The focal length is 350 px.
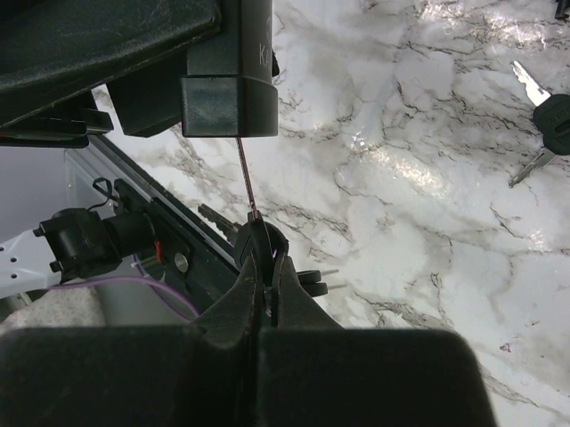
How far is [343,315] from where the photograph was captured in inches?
13.98

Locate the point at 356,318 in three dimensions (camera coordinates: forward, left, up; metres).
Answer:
(0.345, -0.069, -0.102)

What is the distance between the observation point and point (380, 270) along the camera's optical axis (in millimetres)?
314

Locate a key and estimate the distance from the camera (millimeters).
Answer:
(264, 247), 143 millimeters

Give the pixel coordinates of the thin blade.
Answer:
[245,174]

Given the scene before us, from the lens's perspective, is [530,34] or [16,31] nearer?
[16,31]

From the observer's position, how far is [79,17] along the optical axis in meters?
0.09

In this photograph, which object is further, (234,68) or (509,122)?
(509,122)

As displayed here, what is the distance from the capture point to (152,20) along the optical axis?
8.7 centimetres

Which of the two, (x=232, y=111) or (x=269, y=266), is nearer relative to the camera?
(x=232, y=111)

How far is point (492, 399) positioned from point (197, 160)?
38.4 centimetres

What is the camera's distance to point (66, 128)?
13.6 cm

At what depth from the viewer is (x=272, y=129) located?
11.3 centimetres

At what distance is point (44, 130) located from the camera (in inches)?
4.95

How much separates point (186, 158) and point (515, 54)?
35.6 centimetres

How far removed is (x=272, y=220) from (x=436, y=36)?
22.5cm

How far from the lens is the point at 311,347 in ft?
0.11

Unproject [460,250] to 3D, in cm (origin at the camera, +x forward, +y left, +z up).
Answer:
(26.5, -13.2, -2.7)

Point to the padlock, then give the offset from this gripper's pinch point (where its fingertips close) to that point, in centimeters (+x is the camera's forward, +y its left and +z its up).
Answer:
(227,93), offset (-5.5, 1.0, 5.3)

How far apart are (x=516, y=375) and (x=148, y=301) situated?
0.56m
